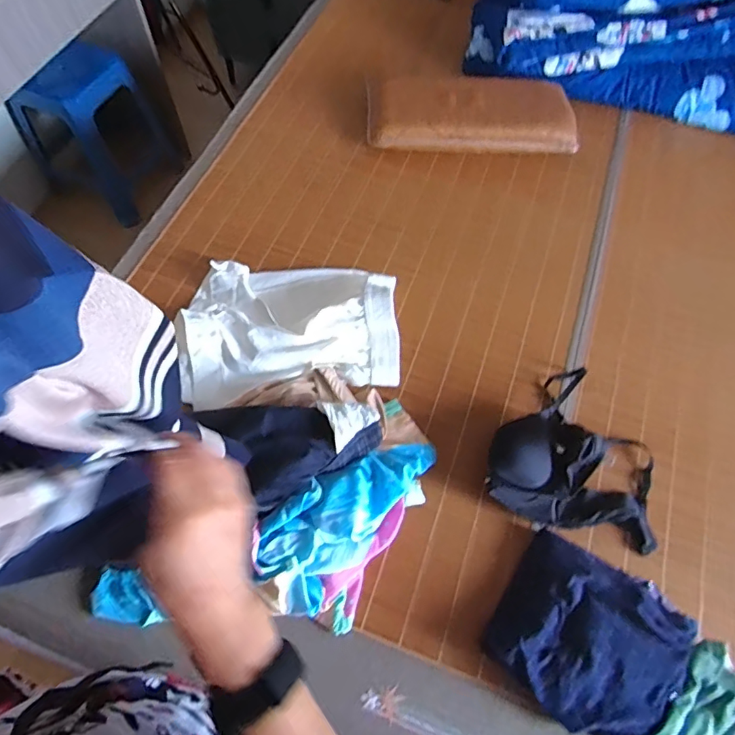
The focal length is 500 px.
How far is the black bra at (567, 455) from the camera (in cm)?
82.0
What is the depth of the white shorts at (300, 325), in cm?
92.4
